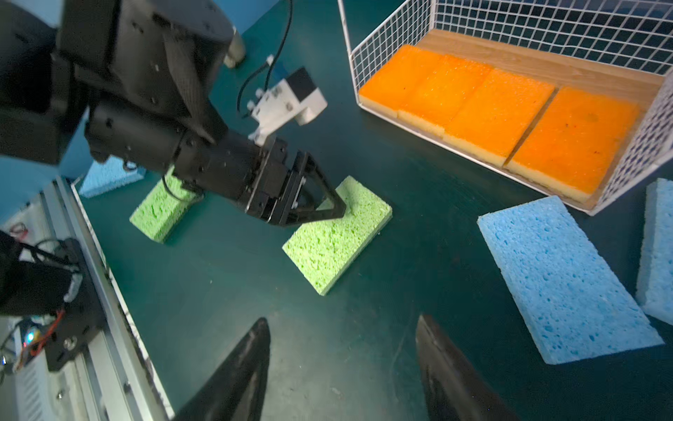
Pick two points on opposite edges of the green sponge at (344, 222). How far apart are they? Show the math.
Actual size: about 11.5 cm
Edge pixels: (302, 272), (371, 192)
Size in the image = sqrt((371 - 302)^2 + (272 - 192)^2) = 106 px
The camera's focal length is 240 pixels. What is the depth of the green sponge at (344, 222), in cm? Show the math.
Distance from the camera = focal length * actual size / size in the image = 240 * 11.5 / 106 = 26.0 cm
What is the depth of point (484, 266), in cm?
23.2
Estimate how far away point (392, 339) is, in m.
0.223
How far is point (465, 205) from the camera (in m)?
0.265
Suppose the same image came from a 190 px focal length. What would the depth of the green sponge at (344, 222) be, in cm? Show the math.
Distance from the camera = focal length * actual size / size in the image = 190 * 11.5 / 106 = 20.6 cm
